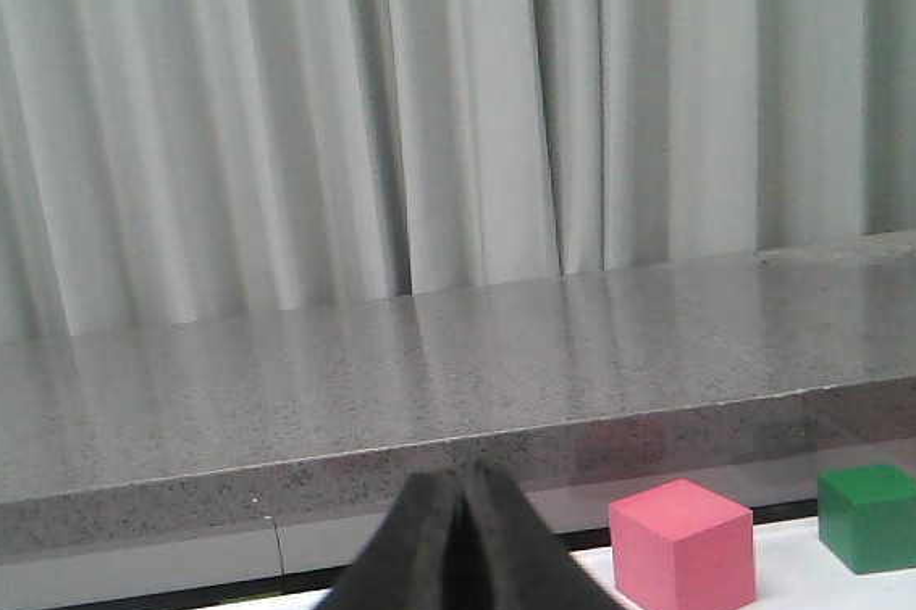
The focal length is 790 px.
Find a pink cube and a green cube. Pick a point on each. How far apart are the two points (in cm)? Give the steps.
Pink cube: pixel (684, 539), depth ≈ 45.3 cm
Green cube: pixel (873, 510), depth ≈ 48.9 cm
Difference in the image plane ≈ 12.6 cm
Depth difference = 48.9 - 45.3 = 3.6 cm
Distance = sqrt(difference in the image plane^2 + depth difference^2) = sqrt(12.6^2 + 3.6^2) = 13.1 cm
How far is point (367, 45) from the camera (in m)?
1.122
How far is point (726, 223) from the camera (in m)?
1.204
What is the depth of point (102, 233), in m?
1.182
